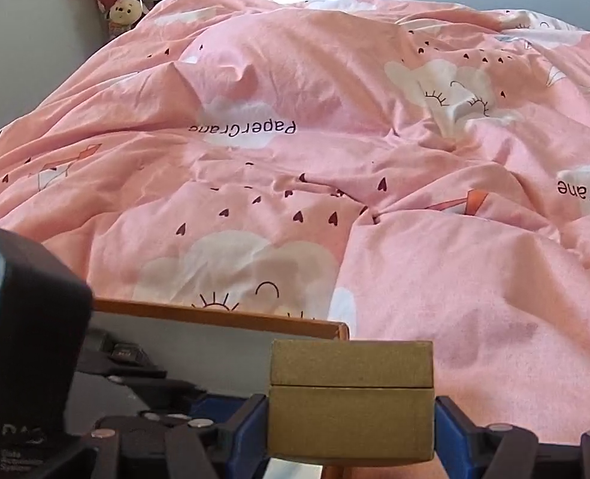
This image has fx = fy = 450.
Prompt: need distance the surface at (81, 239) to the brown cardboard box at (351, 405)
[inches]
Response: roughly 16.8 in

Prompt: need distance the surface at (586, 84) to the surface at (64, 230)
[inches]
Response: roughly 35.2 in

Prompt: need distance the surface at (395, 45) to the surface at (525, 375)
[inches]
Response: roughly 23.0 in

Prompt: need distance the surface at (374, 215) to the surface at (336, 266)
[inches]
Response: roughly 3.0 in

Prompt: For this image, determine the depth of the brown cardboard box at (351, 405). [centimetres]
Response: roughly 13.0 cm

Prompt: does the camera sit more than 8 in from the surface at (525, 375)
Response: yep

